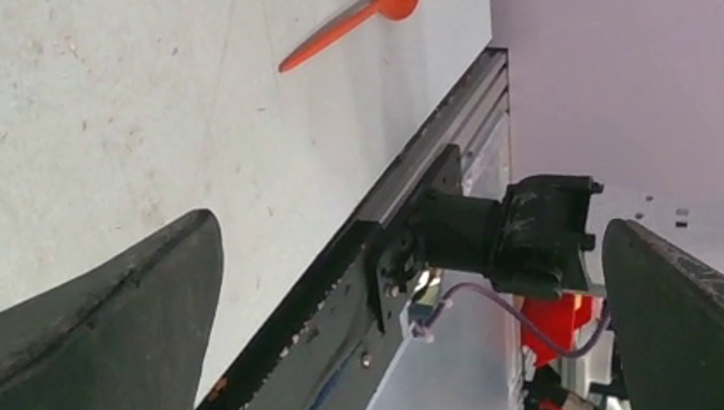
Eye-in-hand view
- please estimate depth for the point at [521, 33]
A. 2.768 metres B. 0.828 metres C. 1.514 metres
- B.
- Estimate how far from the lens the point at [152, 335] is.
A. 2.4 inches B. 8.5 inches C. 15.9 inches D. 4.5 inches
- D.
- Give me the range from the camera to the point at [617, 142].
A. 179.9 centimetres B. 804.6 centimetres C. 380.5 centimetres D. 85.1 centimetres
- D.
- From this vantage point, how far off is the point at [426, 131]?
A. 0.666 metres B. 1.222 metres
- A.
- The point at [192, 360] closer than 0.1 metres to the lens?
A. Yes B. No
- B.
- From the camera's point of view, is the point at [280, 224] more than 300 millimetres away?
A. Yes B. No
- A.
